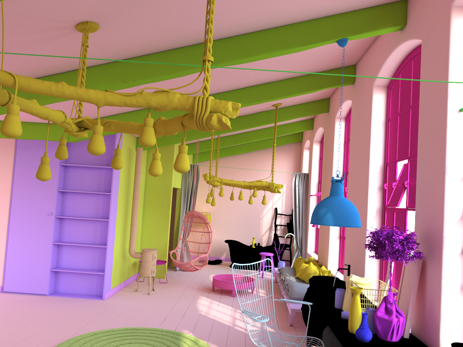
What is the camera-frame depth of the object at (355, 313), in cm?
346.7
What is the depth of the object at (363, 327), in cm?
326.3
